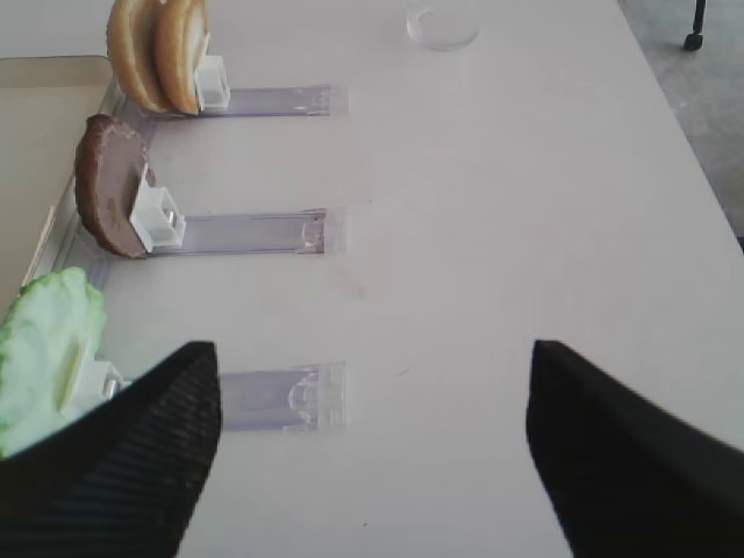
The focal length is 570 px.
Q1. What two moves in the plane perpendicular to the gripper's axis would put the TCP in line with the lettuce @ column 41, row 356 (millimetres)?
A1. left 156mm, then down 73mm

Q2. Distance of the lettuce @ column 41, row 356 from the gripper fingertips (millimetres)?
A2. 217mm

